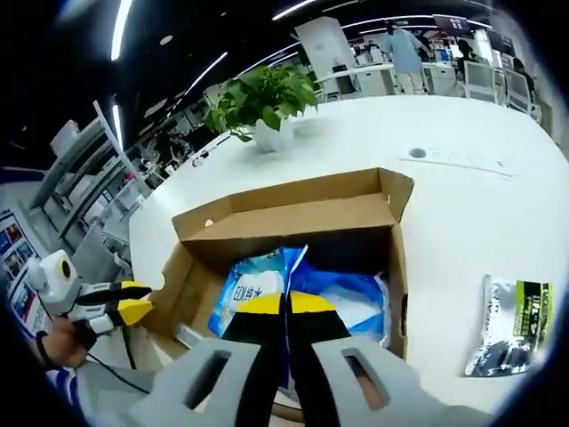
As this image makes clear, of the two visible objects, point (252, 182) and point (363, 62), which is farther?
point (363, 62)

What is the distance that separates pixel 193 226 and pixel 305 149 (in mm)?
380

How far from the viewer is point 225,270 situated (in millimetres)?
273

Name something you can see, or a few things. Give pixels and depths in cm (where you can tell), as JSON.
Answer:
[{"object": "pack", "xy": [258, 285], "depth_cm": 14.7}, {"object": "box", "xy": [293, 218]}]

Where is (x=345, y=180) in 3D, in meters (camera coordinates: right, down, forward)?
(0.095, -0.048, 0.284)

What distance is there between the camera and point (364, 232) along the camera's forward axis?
14.8 cm

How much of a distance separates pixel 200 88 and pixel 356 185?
595.6cm

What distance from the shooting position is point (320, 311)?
0.083 metres

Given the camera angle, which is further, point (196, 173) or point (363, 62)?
point (363, 62)

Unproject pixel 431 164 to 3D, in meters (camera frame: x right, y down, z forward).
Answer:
(0.286, -0.091, 0.277)

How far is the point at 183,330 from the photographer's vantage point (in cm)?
20.2

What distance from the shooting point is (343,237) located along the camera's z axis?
15.9cm

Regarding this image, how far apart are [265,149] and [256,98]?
209mm

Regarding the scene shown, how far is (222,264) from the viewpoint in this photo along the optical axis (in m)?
0.262

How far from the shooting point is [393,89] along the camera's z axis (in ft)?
7.161

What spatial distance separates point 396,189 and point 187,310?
12.93 inches

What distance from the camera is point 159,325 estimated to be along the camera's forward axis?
0.609 feet

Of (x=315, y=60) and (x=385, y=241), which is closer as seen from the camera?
(x=385, y=241)
